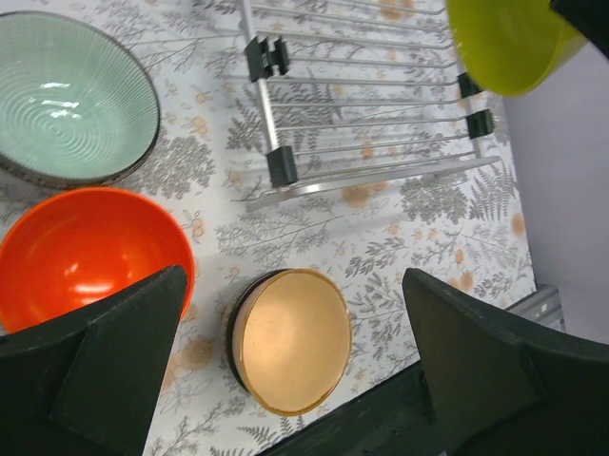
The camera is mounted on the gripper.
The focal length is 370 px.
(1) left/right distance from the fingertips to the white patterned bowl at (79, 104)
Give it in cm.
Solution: left by 15.8 cm
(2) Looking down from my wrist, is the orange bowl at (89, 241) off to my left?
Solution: yes
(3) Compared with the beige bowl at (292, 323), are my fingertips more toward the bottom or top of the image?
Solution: top
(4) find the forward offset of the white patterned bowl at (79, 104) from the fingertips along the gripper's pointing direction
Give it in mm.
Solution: 160 mm
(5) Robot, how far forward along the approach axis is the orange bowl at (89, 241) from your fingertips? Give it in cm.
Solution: 7.2 cm
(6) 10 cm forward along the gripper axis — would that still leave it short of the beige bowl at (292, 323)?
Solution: no
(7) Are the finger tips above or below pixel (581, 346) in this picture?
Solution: above
